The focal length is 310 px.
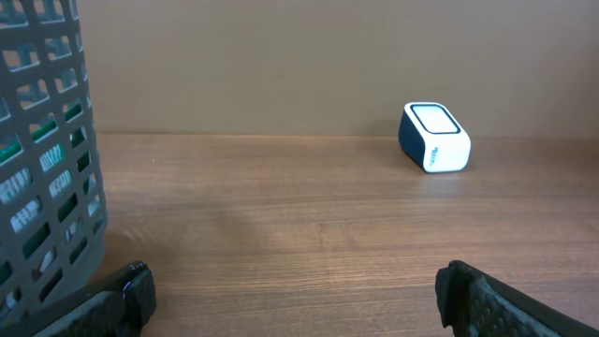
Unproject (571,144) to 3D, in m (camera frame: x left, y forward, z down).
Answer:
(-0.608, 0.674, -0.055)

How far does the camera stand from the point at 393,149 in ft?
1.982

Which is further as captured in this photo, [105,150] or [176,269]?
[105,150]

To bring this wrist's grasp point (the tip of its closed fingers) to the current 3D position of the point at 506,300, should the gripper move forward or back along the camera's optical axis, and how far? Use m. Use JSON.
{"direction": "back", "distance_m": 0.026}

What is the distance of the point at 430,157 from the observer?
509 mm

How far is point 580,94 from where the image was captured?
0.657 m

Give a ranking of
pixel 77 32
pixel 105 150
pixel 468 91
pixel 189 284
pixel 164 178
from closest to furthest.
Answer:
pixel 77 32 → pixel 189 284 → pixel 164 178 → pixel 105 150 → pixel 468 91

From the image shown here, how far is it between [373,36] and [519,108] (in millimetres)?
379

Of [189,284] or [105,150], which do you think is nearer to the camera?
[189,284]

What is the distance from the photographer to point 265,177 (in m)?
0.487

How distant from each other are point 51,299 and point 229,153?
34.8 cm

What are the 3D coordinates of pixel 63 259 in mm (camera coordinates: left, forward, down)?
(190, 241, 73)

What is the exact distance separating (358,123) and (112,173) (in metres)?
0.464

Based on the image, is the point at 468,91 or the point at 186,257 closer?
the point at 186,257

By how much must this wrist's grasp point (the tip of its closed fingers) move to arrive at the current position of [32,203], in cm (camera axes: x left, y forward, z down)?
(17.7, 10.3, -1.1)

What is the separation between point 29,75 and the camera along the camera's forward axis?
18.4 centimetres

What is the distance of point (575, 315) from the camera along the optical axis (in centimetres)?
29.3

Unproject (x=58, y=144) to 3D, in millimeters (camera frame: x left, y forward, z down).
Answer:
(177, 219, -18)

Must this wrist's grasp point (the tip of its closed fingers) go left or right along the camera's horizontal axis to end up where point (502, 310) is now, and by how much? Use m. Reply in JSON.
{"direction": "right", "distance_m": 0.048}

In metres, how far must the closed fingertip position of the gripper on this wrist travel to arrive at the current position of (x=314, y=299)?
0.219

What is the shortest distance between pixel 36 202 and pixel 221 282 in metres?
0.169

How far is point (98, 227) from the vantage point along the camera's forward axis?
0.986ft

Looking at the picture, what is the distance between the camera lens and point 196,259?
0.330 meters

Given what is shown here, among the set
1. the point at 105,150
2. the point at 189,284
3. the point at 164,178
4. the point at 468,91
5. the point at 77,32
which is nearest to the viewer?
the point at 77,32

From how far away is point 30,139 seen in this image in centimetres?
19.0

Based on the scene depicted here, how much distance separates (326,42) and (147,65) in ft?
1.081

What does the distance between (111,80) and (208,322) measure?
19.61 inches
